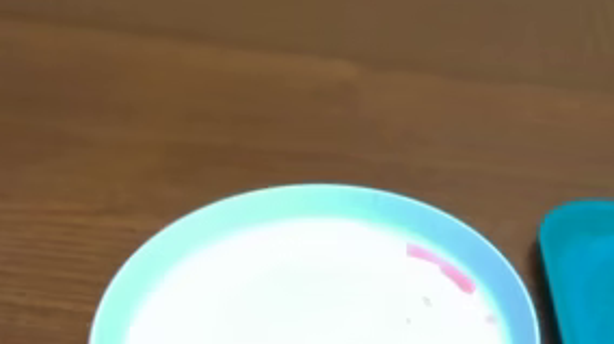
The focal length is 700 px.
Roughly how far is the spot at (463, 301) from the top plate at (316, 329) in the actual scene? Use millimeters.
About 71 millimeters
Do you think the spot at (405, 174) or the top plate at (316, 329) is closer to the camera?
The top plate at (316, 329)
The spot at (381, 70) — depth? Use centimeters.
About 59.6 centimeters
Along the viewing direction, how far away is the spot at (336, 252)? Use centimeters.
About 36.3 centimeters
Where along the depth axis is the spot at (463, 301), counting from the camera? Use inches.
About 13.0 inches
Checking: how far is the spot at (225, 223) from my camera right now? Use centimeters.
About 36.0 centimeters
